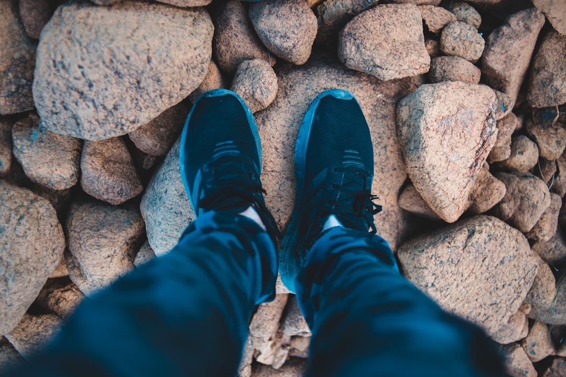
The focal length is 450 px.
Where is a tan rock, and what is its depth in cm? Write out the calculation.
Pixel: (446, 141)
Endpoints: (441, 217), (451, 81)
Size in pixels = √((451 − 441)² + (217 − 81)²) = 136 px
True size ≈ 18.6 cm
Depth = focal length × true size / size in pixels = 450 × 18.6 / 136 = 61.5 cm
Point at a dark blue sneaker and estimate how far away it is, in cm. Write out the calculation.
Pixel: (328, 176)
Endpoints: (292, 291), (348, 92)
Size in pixels = √((348 − 292)² + (291 − 92)²) = 207 px
True size ≈ 29.2 cm
Depth = focal length × true size / size in pixels = 450 × 29.2 / 207 = 63.5 cm
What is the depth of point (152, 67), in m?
0.531
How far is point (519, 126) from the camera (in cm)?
70.2
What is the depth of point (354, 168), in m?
0.646
